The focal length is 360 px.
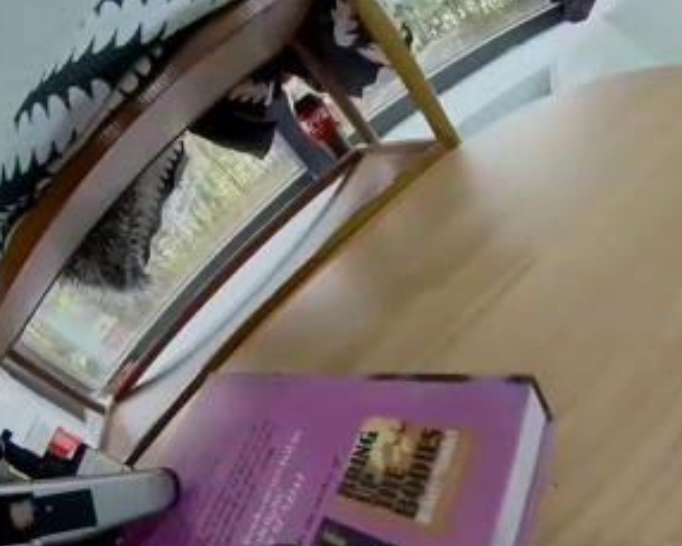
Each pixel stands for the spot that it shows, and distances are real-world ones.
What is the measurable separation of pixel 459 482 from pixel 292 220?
0.59m

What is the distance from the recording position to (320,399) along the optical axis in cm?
15.4

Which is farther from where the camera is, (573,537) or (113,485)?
(113,485)

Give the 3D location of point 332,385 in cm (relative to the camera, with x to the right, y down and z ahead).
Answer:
(-0.4, 4.9, 15.5)

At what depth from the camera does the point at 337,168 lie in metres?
0.64

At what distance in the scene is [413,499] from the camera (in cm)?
9.0

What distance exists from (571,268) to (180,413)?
369mm

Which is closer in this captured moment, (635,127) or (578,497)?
(578,497)

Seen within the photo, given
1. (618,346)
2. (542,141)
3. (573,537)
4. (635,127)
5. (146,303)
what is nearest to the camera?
(573,537)

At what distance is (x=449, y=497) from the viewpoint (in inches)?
3.32

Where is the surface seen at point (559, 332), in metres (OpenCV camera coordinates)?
(0.093, 0.021, 0.135)

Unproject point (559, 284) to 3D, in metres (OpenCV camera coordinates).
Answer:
(0.103, 0.001, 0.155)

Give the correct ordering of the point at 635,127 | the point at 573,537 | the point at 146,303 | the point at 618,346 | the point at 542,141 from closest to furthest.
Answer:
the point at 573,537 → the point at 618,346 → the point at 635,127 → the point at 542,141 → the point at 146,303

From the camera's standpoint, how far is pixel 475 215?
24.9 cm

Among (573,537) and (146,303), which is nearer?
(573,537)

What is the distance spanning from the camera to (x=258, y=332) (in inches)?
13.69

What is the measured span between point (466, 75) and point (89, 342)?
4.269 ft

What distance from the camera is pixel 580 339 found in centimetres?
12.6

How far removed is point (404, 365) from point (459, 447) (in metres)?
0.09

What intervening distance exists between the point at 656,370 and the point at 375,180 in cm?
42.6

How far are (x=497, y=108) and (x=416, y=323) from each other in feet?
2.12

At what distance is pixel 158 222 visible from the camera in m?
0.62

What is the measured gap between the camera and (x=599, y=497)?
7.8 centimetres
